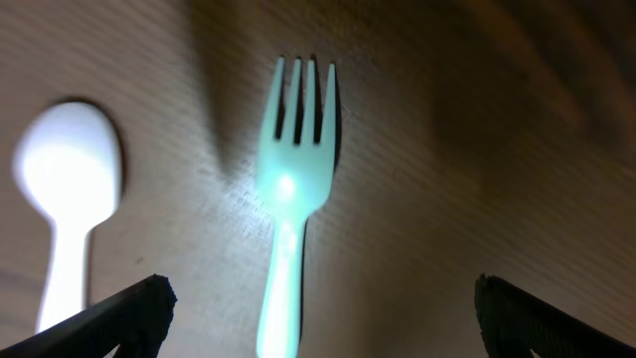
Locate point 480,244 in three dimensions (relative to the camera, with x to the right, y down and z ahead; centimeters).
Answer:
(6.6, 2.7, 13.4)

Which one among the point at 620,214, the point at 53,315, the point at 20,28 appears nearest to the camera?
the point at 20,28

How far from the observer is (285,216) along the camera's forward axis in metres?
0.120

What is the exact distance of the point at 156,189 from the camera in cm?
12.5

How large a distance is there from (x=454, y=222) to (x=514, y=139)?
0.038m

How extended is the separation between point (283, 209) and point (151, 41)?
0.067 m

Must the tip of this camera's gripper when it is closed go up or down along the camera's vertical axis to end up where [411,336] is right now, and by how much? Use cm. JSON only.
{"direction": "down", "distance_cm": 4.9}

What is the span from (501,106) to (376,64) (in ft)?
0.141

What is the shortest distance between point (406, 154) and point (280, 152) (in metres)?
0.044

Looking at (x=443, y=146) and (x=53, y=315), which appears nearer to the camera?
(x=443, y=146)

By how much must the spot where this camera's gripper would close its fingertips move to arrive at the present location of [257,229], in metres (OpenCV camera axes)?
(-0.025, -0.013, 0.038)

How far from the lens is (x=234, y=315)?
166 mm

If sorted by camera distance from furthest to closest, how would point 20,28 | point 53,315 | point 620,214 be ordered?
point 53,315 → point 620,214 → point 20,28

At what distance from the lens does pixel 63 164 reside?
0.391 ft

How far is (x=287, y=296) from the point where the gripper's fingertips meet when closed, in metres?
0.061

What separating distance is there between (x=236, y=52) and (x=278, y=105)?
0.020 meters

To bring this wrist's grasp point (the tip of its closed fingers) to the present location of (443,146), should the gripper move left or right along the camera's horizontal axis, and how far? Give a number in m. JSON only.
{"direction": "right", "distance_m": 0.043}

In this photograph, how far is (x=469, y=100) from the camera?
0.102m

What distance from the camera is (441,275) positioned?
14.4 centimetres

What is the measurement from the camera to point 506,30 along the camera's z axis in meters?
0.091

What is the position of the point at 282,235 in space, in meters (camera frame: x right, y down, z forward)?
(-0.015, 0.023, 0.131)

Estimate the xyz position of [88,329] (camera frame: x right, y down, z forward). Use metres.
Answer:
(-0.047, 0.030, 0.065)

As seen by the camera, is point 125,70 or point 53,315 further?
point 53,315

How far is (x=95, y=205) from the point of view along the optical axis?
12.8cm

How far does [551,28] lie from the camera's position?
90 millimetres

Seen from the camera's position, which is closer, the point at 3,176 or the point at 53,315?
the point at 3,176
